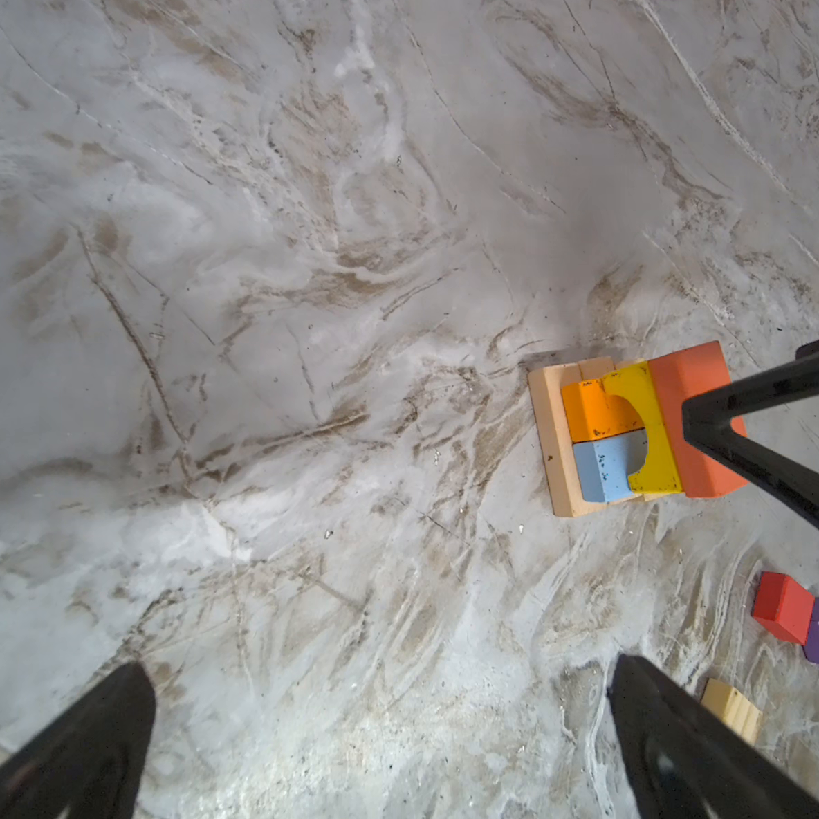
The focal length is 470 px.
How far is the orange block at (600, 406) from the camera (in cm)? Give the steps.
Actual span ≈ 2.7 cm
Edge pixels: (594, 380), (608, 436)
Apparent span = sqrt((608 - 594)^2 + (436 - 380)^2) = 58 px
Distance from the camera = focal length * actual span / apparent span = 470 * 2.7 / 58 = 21.9 cm
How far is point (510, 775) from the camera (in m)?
0.228
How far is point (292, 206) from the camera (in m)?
0.224
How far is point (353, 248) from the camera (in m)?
0.233
